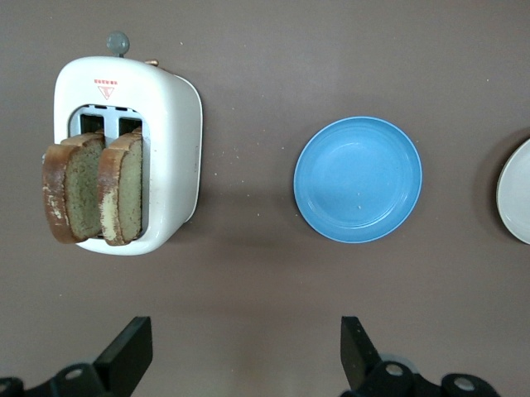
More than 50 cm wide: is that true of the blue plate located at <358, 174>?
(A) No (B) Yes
(A) No
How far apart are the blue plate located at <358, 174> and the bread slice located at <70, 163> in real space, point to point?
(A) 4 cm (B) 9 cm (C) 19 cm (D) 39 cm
(D) 39 cm
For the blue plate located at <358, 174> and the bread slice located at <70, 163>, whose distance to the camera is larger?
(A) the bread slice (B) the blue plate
(B) the blue plate
